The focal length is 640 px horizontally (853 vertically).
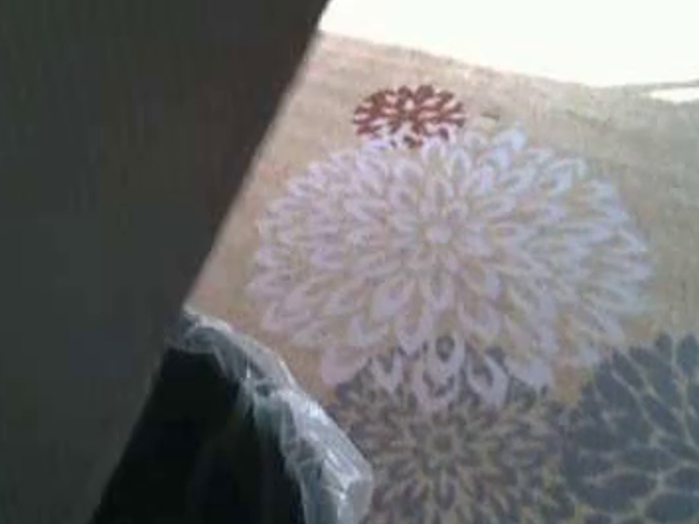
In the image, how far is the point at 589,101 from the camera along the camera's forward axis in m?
1.246

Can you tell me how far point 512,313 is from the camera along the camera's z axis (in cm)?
85.9

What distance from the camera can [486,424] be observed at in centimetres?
73.0

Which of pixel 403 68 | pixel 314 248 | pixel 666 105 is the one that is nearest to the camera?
pixel 314 248

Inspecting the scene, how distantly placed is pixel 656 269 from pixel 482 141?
0.367m

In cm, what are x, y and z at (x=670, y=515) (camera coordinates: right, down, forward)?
(31.5, 18.8, 64.0)

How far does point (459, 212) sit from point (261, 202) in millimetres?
322

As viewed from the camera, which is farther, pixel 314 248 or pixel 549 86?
pixel 549 86

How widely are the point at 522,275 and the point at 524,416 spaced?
0.697 ft

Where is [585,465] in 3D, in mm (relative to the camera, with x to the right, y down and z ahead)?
(248, 162, 685)

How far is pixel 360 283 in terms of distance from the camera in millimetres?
919

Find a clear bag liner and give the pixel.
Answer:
(287, 432)

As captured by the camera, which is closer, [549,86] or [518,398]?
[518,398]

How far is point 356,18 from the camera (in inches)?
64.29

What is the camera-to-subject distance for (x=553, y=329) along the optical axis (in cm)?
83.1

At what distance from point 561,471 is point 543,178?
484 mm

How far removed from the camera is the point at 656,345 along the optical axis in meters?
0.801

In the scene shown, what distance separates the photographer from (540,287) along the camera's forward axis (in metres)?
0.890
